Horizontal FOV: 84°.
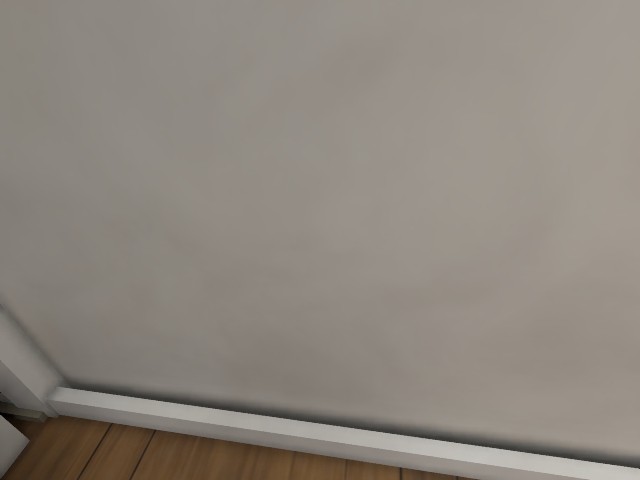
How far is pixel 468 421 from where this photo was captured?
2.867 ft

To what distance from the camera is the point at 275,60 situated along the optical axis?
1.462ft

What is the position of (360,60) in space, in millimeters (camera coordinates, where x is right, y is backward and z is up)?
(49, -431, 218)

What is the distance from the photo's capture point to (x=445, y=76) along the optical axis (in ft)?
1.399

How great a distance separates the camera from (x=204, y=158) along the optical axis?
21.51 inches

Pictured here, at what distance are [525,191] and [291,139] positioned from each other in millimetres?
337

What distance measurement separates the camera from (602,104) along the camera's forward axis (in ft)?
1.372

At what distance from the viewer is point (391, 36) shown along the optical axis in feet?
1.347

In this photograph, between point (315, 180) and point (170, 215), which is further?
point (170, 215)

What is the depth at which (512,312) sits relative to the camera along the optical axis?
2.088ft

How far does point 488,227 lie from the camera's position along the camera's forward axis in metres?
0.541

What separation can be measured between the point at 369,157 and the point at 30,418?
49.78 inches

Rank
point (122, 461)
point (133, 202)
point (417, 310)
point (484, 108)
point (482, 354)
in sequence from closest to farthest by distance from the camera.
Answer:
point (484, 108) < point (133, 202) < point (417, 310) < point (482, 354) < point (122, 461)

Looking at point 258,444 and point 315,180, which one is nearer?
point 315,180

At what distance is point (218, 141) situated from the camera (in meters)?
0.525

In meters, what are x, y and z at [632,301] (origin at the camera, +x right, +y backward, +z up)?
(0.512, -0.581, -0.101)

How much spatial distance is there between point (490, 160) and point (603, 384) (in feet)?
1.885

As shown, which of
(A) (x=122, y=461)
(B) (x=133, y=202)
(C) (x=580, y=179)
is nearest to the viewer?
(C) (x=580, y=179)

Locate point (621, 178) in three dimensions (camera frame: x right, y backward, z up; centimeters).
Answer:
(39.6, -46.6, 8.1)

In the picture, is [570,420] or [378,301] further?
[570,420]

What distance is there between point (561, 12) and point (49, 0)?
0.602 meters

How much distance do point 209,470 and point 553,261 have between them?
0.958m

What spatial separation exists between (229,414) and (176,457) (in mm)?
188
